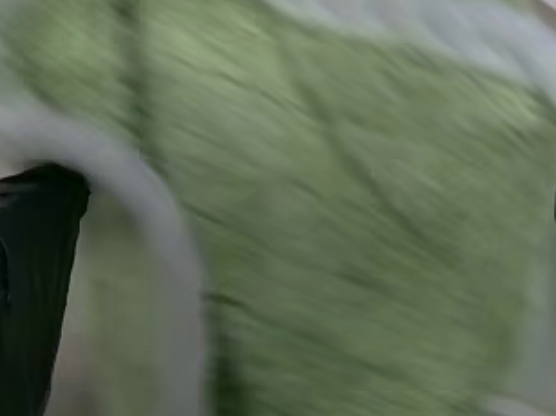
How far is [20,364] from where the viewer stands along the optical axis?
0.253ft

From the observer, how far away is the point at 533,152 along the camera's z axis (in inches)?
4.61

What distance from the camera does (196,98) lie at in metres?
0.107

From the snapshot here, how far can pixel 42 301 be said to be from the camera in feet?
0.275

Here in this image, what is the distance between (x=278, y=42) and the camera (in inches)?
4.47
